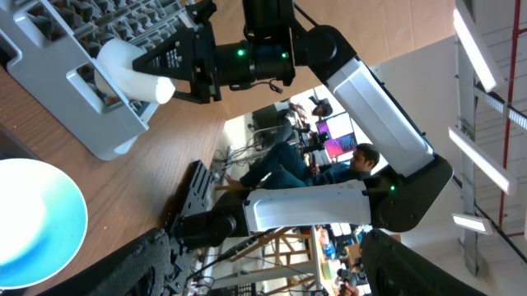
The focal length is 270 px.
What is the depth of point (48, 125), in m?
0.346
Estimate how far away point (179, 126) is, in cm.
65.1
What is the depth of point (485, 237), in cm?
367.6
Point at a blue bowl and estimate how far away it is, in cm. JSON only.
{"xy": [43, 205], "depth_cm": 30.0}
